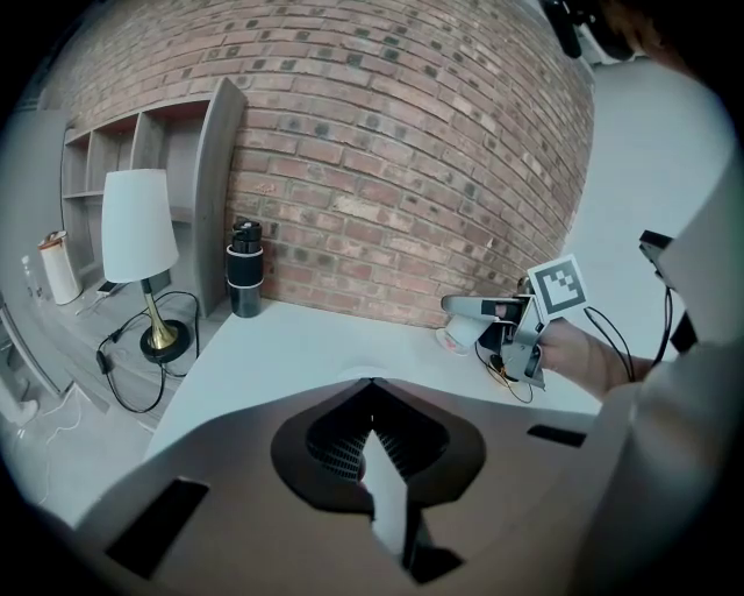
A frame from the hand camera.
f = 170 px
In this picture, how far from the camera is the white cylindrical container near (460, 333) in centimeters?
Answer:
23.8 centimeters
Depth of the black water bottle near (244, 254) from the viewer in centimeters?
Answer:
35.1 centimeters
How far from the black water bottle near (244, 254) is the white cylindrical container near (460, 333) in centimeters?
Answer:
46.3 centimeters
